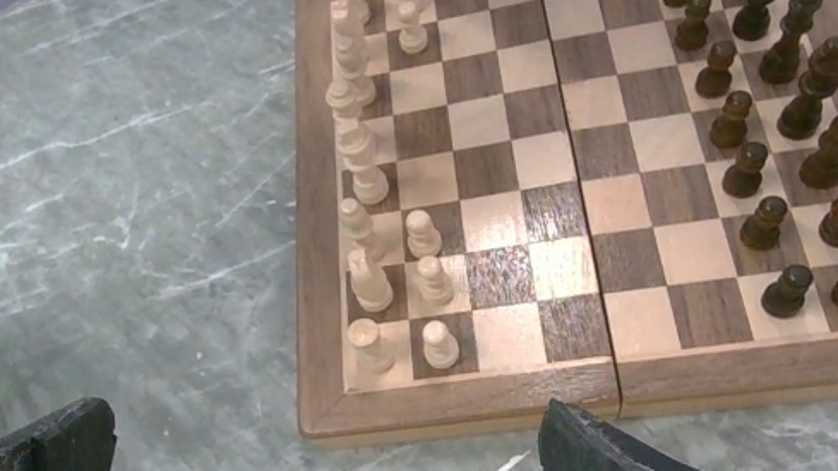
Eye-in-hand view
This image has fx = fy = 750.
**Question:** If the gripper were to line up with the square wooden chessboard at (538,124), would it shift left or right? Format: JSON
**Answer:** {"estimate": "right"}

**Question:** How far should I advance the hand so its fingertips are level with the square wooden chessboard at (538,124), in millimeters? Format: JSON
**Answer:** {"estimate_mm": 243}

